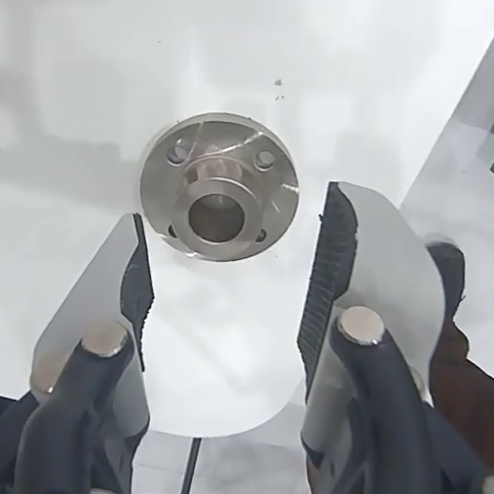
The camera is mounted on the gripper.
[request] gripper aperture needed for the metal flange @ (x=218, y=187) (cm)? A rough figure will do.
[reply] 6 cm.
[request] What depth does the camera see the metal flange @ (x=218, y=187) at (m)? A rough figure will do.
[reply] 0.15 m.
